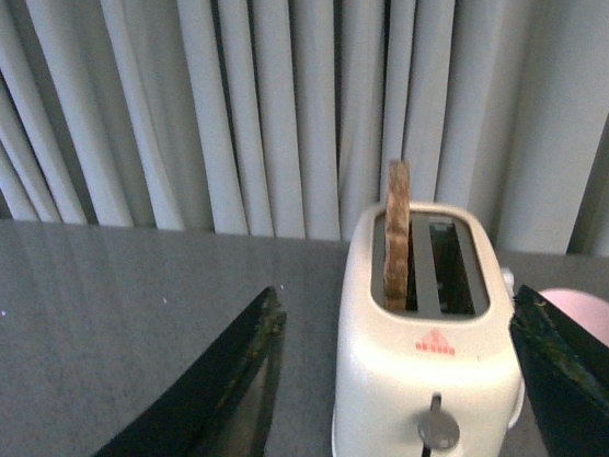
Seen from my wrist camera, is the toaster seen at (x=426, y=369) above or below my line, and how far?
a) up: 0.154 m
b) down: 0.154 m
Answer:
b
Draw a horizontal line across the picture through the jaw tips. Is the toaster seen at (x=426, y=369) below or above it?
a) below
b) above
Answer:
a
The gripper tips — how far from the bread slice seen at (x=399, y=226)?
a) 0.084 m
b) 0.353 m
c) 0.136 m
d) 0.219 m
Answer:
d
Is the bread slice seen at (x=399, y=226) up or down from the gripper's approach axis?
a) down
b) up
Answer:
a
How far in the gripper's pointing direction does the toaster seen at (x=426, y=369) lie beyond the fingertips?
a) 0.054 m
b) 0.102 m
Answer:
b
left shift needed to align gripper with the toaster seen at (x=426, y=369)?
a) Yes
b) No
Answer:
b
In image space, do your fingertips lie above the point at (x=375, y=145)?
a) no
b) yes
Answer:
a
